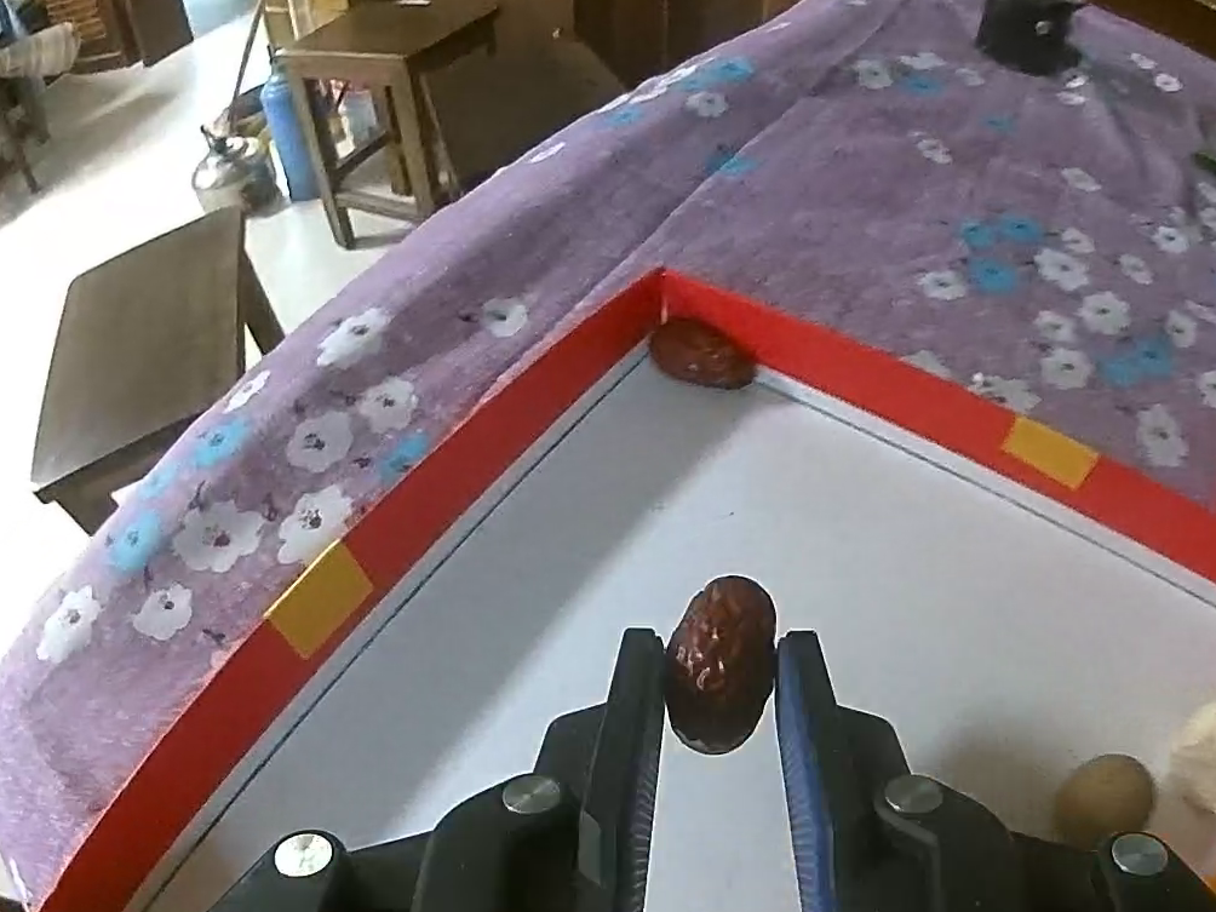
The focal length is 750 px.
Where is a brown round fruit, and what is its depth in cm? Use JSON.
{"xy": [721, 663], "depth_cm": 11.5}
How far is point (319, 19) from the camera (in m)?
1.49
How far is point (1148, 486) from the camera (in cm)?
17.4
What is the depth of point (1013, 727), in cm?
15.9
